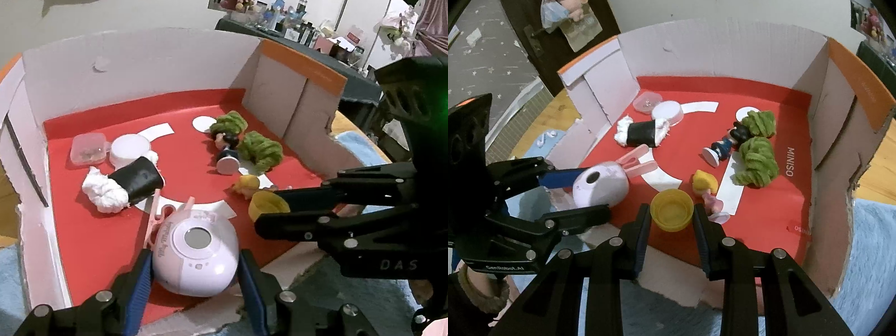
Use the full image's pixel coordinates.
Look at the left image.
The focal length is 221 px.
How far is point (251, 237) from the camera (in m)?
0.16
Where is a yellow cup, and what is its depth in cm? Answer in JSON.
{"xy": [262, 203], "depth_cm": 15.7}
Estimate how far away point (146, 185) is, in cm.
16.5
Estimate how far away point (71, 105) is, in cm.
18.3
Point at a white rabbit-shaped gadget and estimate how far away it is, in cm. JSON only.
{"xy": [199, 259], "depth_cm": 10.2}
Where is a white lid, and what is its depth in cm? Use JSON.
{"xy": [131, 150], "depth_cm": 18.8}
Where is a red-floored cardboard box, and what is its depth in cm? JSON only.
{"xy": [130, 67], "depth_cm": 19.0}
